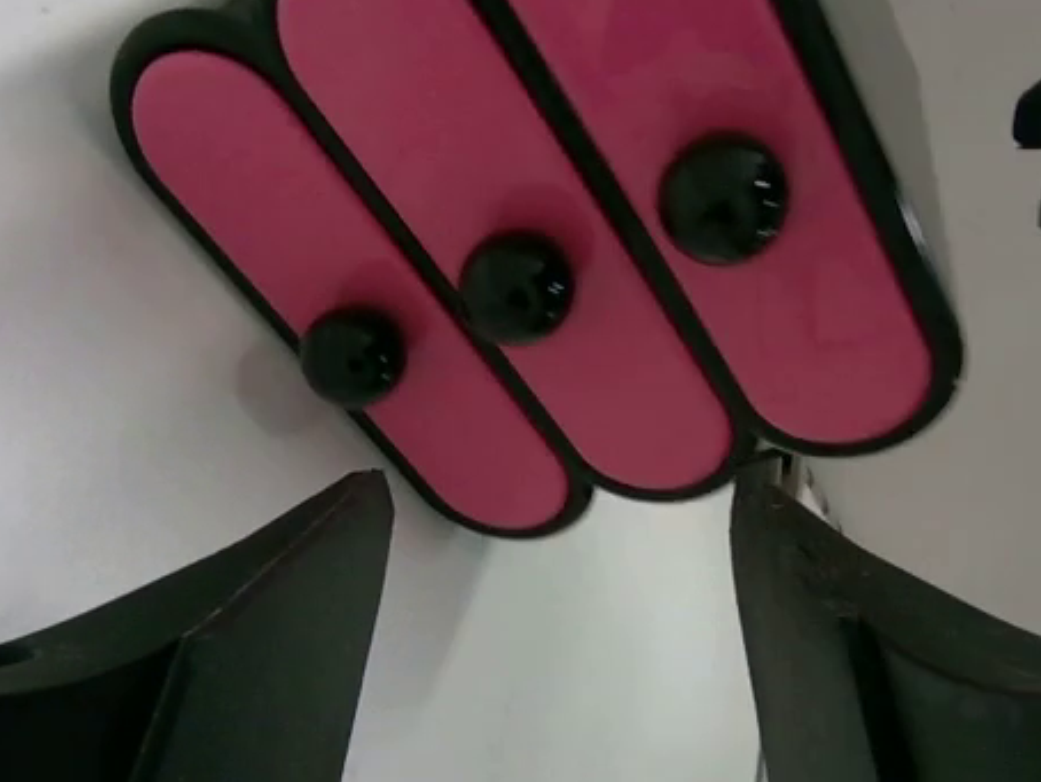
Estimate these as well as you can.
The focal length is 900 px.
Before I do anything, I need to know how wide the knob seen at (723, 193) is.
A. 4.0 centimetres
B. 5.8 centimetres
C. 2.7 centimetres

C

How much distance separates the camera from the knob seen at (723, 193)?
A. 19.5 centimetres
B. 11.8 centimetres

A

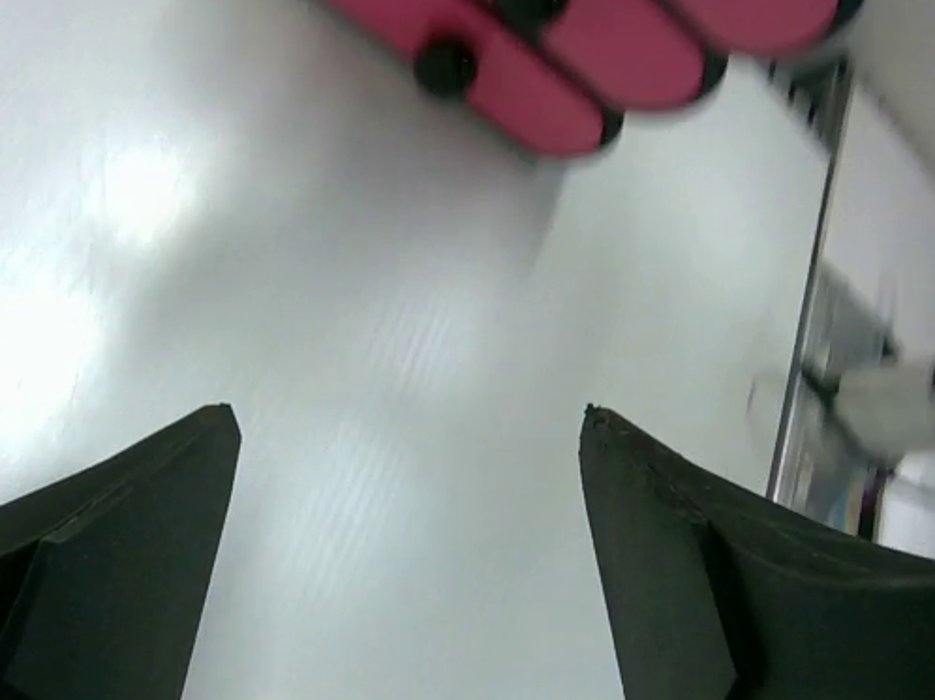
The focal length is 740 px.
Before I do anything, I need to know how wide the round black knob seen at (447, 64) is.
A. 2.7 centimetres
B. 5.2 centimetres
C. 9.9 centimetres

A

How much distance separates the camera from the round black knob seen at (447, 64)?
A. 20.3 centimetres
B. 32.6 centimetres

B

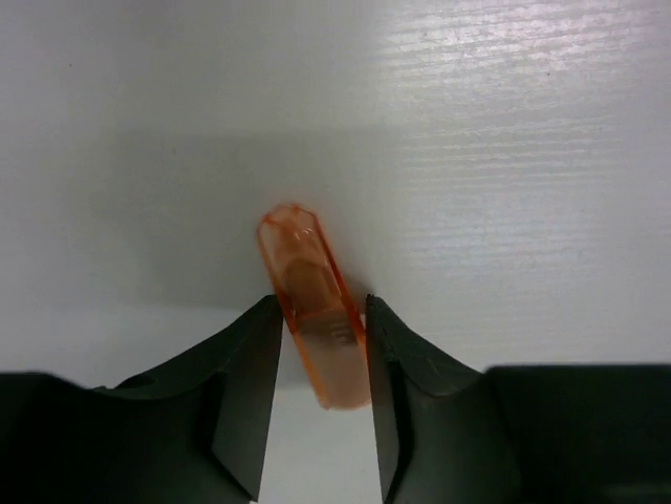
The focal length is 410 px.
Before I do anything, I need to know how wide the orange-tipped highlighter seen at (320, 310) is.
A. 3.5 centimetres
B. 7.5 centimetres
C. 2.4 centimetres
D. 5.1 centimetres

C

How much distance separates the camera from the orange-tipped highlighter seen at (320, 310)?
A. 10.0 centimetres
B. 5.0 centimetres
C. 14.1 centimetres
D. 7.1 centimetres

C

